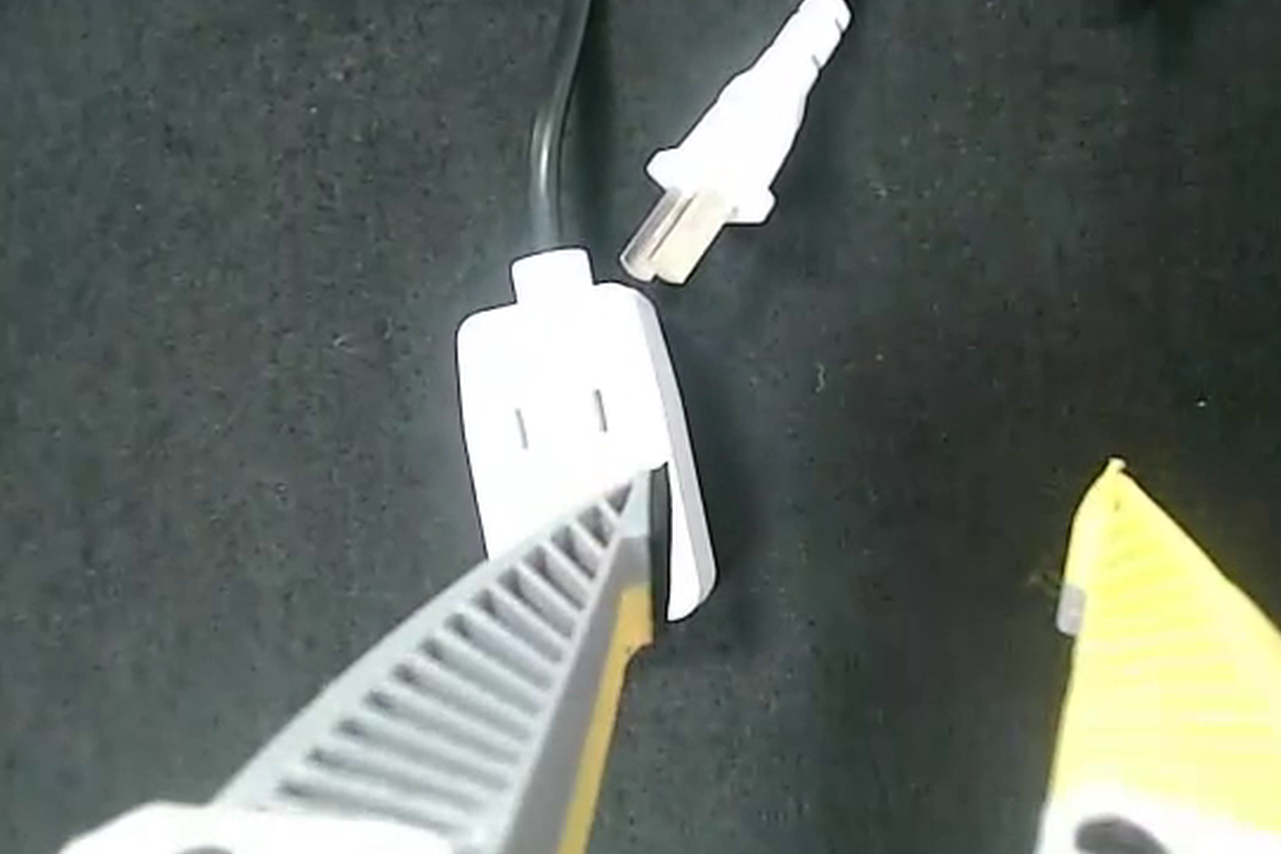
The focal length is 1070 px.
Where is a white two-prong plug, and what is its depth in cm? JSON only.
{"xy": [718, 178], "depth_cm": 15.8}
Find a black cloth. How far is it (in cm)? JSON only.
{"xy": [1190, 248], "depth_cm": 16.8}
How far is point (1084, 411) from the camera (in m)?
0.166
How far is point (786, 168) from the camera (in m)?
0.174
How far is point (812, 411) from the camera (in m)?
0.169
